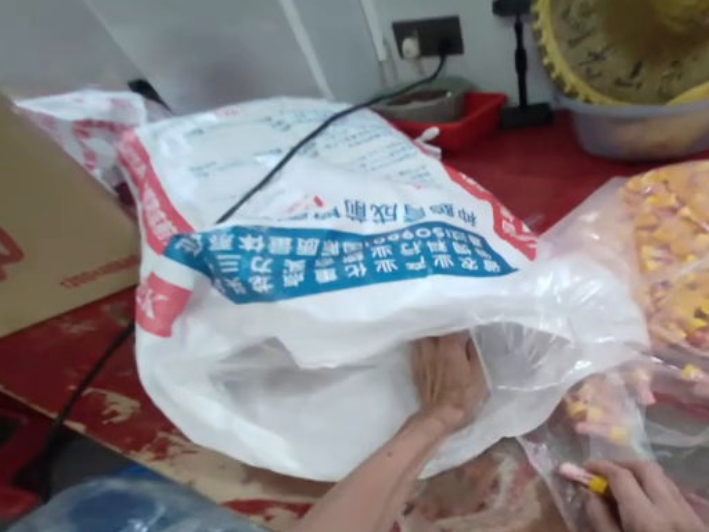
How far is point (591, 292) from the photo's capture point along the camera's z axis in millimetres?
378

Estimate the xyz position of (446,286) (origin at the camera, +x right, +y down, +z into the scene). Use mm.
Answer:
(86, 24, 396)

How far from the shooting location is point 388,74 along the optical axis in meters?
1.256

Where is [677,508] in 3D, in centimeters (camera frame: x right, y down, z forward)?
(22.5, 22.2, 22.4)

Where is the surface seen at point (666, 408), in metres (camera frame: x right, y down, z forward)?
(0.293, 0.172, 0.331)

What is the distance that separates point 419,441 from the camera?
330 millimetres

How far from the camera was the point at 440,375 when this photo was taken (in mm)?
403

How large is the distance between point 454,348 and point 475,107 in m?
0.805

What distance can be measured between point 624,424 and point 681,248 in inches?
11.29

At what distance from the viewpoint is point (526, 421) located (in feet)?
1.153

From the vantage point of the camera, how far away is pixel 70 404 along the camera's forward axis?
0.619 m

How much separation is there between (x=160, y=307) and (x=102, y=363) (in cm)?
28.0

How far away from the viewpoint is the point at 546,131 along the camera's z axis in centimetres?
98.8

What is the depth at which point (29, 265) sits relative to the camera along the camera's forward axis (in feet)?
2.598

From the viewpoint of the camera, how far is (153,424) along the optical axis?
1.823 ft
